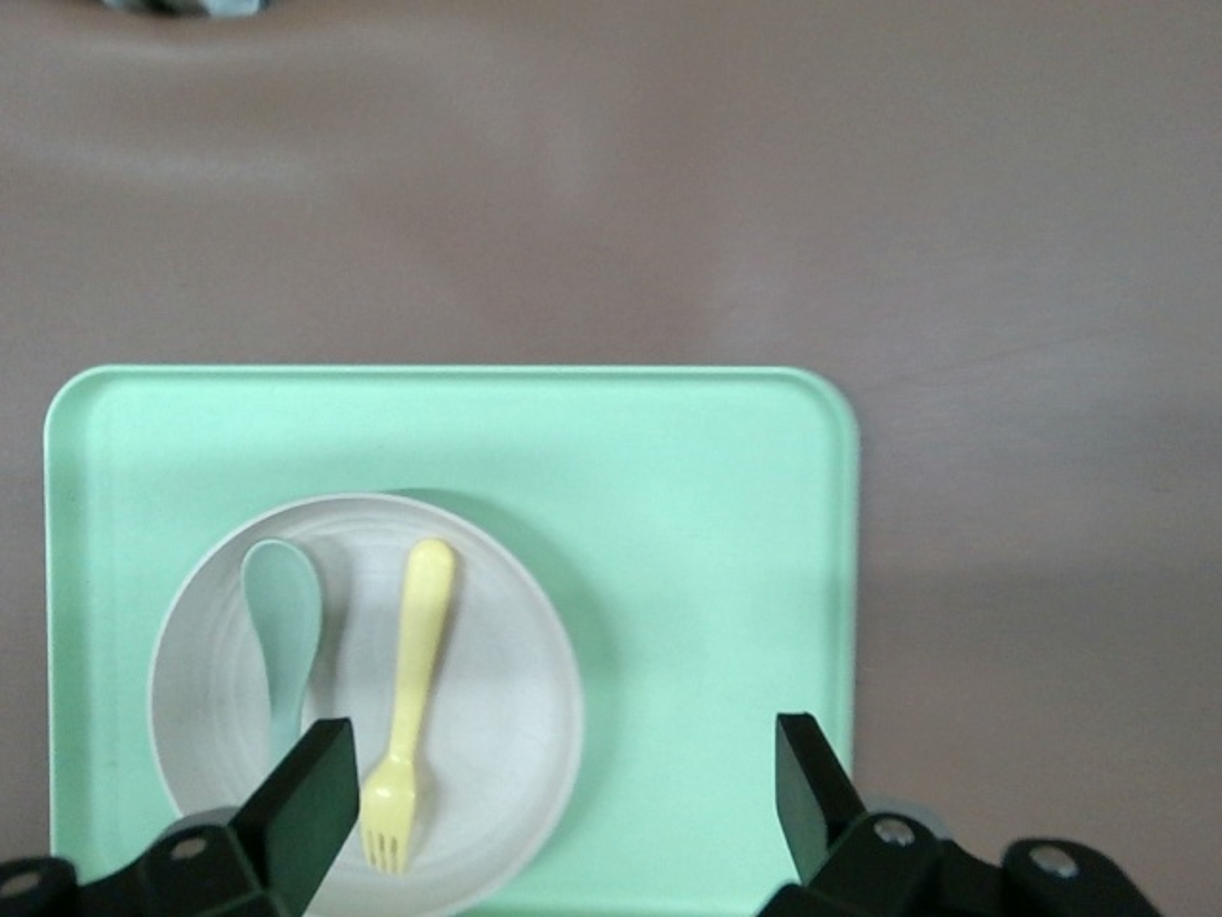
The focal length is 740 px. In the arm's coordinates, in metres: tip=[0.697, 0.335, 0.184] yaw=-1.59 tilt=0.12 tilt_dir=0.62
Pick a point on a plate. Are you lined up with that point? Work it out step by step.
Plate: at (501, 673)
Going straight down, the gripper lands at: (617, 581)
Error right in the picture ≈ -0.056 m
Error up in the picture ≈ -0.043 m
Picture right, in the arm's axes = (cos(yaw), sin(yaw)) = (cos(-1.59), sin(-1.59)) = (-0.019, -1.000)
Picture up, in the arm's axes = (-sin(yaw), cos(yaw)) = (1.000, -0.019)
Move = error right * picture right + error up * picture up = -0.056 * (-0.019, -1.000) + (-0.043) * (1.000, -0.019) = (-0.042, 0.057) m
New position = tip + move = (0.697, 0.335) + (-0.042, 0.057) = (0.655, 0.392) m
Length of the move = sqrt((-0.042)^2 + 0.057^2) = 0.071 m
Lined up (within 0.02 m)? 0.071 >= 0.02, so no
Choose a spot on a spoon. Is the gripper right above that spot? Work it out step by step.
Spoon: at (283, 619)
Going straight down, the gripper lands at: (617, 581)
Error right in the picture ≈ -0.155 m
Error up in the picture ≈ -0.015 m
Picture right, in the arm's axes = (cos(yaw), sin(yaw)) = (cos(-1.59), sin(-1.59)) = (-0.019, -1.000)
Picture up, in the arm's axes = (-sin(yaw), cos(yaw)) = (1.000, -0.019)
Move = error right * picture right + error up * picture up = -0.155 * (-0.019, -1.000) + (-0.015) * (1.000, -0.019) = (-0.012, 0.155) m
New position = tip + move = (0.697, 0.335) + (-0.012, 0.155) = (0.685, 0.490) m
Length of the move = sqrt((-0.012)^2 + 0.155^2) = 0.155 m
Lined up (within 0.02 m)? 0.155 >= 0.02, so no
